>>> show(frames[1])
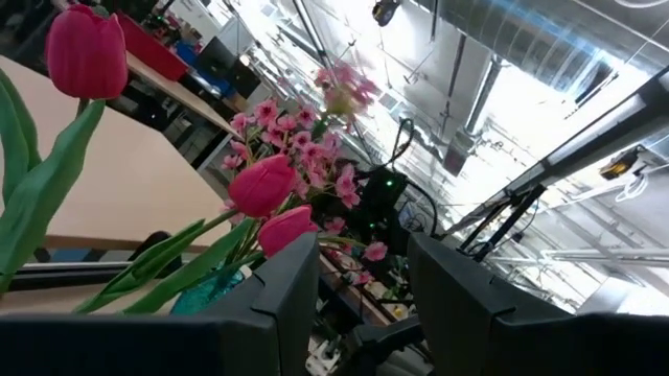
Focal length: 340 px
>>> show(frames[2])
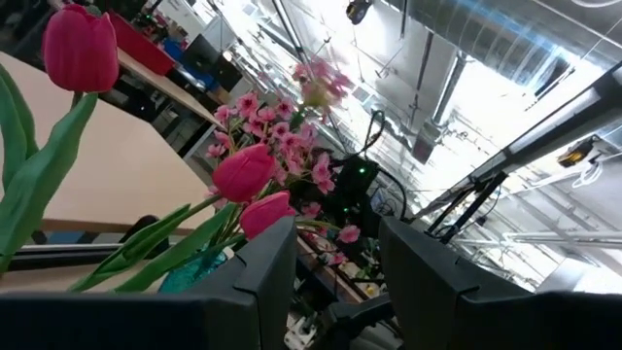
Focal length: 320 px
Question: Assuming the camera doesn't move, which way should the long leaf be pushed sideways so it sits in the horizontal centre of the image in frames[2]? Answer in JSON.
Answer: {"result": "right"}

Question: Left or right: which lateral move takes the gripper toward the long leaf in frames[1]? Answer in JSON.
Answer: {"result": "left"}

